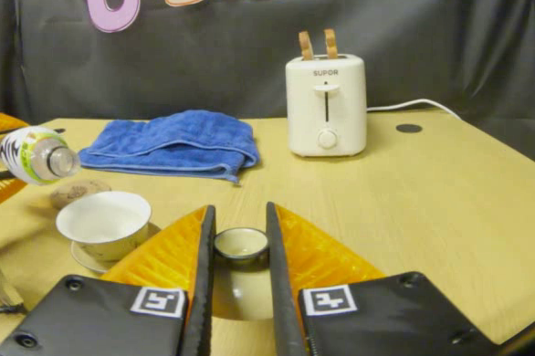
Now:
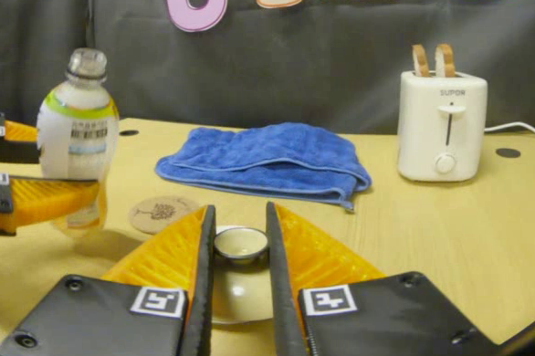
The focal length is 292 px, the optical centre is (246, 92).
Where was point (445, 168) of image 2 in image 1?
[327, 143]
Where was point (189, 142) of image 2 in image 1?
[104, 133]
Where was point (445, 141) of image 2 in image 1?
[325, 118]
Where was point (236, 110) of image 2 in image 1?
[155, 104]
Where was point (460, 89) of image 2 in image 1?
[333, 69]
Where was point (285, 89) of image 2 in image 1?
[195, 81]
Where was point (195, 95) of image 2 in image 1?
[116, 92]
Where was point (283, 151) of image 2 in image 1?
[179, 134]
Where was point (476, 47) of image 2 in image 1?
[372, 31]
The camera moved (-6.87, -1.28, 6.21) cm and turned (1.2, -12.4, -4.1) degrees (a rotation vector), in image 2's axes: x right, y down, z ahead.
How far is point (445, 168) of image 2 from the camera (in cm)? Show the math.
Same point in image 1: (327, 143)
Lens distortion: too large to triangulate
Depth by eye: about 32.2 cm
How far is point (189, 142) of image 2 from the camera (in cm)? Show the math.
Same point in image 1: (104, 133)
Lens distortion: too large to triangulate
Depth by eye: about 53.1 cm
